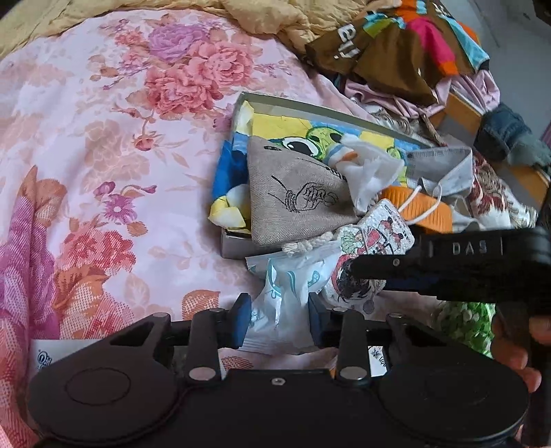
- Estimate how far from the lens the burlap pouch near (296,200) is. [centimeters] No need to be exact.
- Looks like 18 centimeters.
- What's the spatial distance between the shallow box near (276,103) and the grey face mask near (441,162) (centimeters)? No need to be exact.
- About 24 centimeters apart.
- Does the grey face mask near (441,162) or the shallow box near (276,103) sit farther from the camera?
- It would be the shallow box.
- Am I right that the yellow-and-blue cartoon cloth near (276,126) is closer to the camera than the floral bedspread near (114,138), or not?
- no
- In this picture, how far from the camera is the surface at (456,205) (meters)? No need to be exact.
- 0.34 meters or so.
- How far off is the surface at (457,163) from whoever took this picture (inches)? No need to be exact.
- Depth: 9 inches.
